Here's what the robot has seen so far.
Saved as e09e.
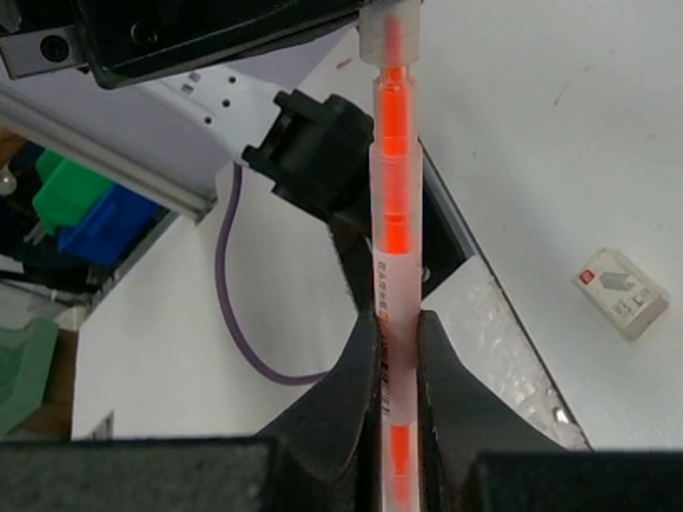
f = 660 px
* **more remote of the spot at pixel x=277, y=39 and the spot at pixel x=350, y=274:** the spot at pixel x=350, y=274
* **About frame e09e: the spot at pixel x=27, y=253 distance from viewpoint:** 165.5 centimetres
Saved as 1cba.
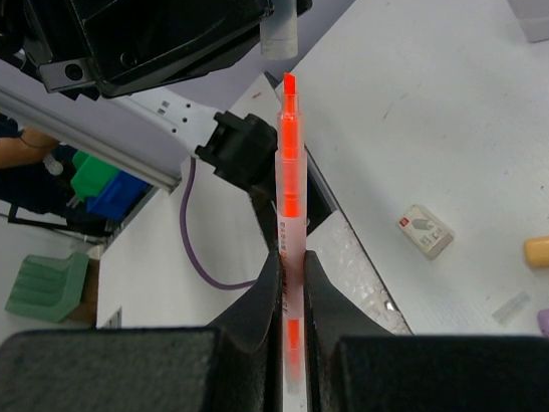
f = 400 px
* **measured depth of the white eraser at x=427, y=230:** 38.4 centimetres
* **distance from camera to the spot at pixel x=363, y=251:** 45.1 centimetres
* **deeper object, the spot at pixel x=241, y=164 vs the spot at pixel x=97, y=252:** the spot at pixel x=97, y=252
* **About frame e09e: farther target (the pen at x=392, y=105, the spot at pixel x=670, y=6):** the spot at pixel x=670, y=6
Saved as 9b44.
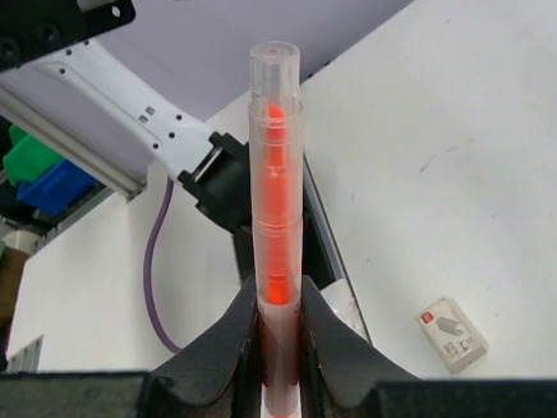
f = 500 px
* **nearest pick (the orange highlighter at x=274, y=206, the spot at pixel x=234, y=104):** the orange highlighter at x=274, y=206
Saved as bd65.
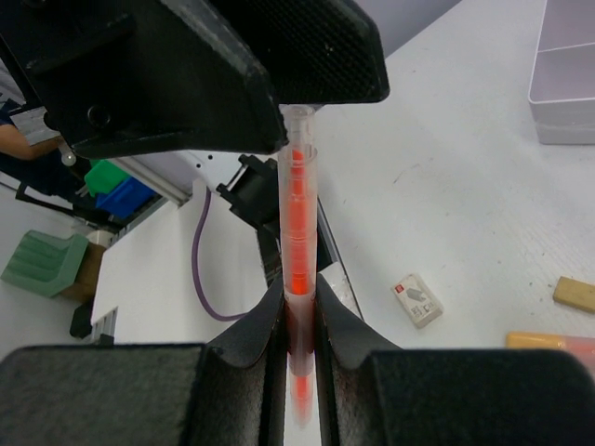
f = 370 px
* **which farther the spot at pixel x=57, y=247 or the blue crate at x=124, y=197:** the spot at pixel x=57, y=247
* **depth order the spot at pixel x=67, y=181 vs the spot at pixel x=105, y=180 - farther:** the spot at pixel x=67, y=181
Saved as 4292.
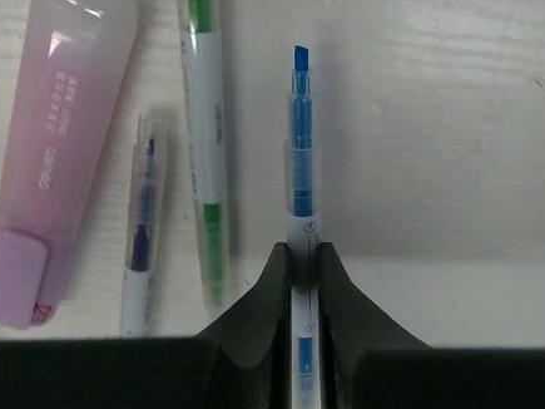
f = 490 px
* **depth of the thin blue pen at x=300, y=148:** 12.9 centimetres
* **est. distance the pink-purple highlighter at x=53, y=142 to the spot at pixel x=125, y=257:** 4.7 centimetres
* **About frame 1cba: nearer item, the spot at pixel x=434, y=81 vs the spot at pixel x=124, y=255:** the spot at pixel x=434, y=81
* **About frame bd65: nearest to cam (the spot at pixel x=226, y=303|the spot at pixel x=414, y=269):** the spot at pixel x=414, y=269
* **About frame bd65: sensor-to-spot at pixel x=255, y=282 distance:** 57.4 centimetres
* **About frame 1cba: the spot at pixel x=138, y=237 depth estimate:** 89.0 centimetres
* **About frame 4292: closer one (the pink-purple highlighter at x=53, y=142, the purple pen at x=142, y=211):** the pink-purple highlighter
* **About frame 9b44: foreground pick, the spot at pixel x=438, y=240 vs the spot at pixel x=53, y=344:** the spot at pixel x=438, y=240
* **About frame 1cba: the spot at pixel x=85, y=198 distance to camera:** 111.1 centimetres
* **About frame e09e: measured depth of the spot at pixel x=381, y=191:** 12.1 centimetres
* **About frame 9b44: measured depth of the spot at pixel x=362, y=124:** 60.4 centimetres
